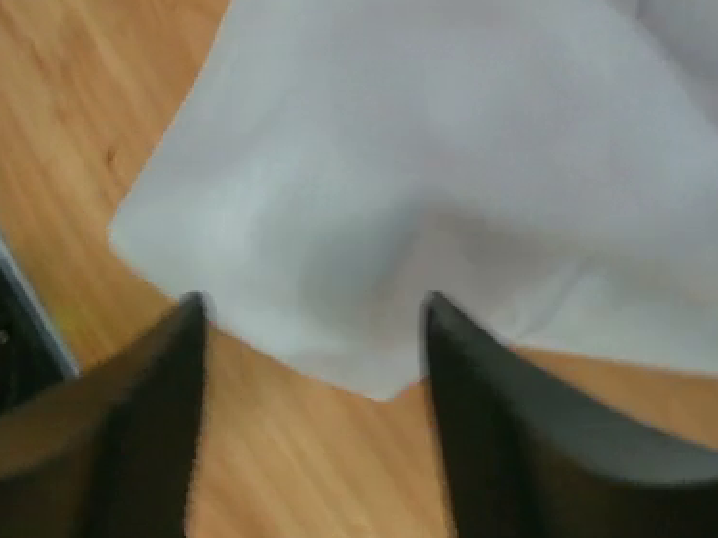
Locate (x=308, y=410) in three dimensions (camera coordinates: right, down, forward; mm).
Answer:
(-22, 60, 325)

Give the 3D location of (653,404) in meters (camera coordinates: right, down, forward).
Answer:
(0.101, 0.046, 0.265)

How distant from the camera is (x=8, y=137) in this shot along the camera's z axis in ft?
1.254

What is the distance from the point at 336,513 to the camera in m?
0.327

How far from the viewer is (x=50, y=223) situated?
37.7 cm

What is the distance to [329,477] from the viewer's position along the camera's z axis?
32.5 cm

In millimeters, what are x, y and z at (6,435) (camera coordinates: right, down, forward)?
(-38, 18, 80)

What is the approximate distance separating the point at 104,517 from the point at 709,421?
23.2 cm

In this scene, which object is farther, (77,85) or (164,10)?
(77,85)

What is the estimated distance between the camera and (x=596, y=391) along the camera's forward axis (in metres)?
0.273

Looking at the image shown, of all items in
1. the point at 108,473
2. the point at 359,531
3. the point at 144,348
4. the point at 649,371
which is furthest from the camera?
the point at 359,531

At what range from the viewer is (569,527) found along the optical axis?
0.214 feet

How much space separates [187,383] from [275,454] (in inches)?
8.85

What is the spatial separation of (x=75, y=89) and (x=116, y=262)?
0.089m

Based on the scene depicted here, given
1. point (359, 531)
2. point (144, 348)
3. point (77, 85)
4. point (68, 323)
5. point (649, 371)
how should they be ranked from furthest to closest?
1. point (68, 323)
2. point (77, 85)
3. point (359, 531)
4. point (649, 371)
5. point (144, 348)

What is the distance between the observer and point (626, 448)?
76 millimetres

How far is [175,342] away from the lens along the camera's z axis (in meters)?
0.113

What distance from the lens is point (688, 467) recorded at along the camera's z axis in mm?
67

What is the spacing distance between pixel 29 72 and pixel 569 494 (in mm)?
378

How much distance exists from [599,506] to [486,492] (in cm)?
4.1

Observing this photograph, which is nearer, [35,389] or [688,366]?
[688,366]

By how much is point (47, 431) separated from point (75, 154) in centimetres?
31.2
